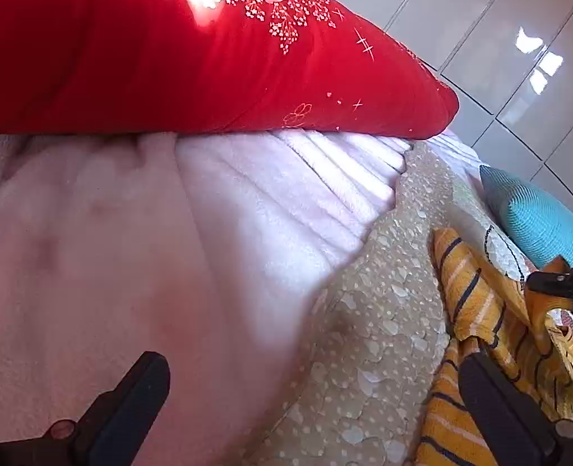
Which has more distance from the camera: the point at [523, 131] or the point at [222, 313]?
Answer: the point at [523, 131]
Find the real distance, not the image one, between the point at [105, 366] and the point at [332, 443].
Answer: about 10.9 centimetres
distance from camera to the point at [105, 366]?
Answer: about 12.5 centimetres
Work out how far the point at [222, 45] is from the camera's viewpoint.
Answer: about 22.2 centimetres
How far from the camera would you say the point at [332, 443] is?
Answer: about 14.0 centimetres
is the point at [21, 268] closer than 21 centimetres to the camera
Write 1 for yes and 0 for no.
Answer: 1
More than 10 centimetres between the camera and the point at [315, 231]? Write 1 for yes and 0 for no.
Answer: 1
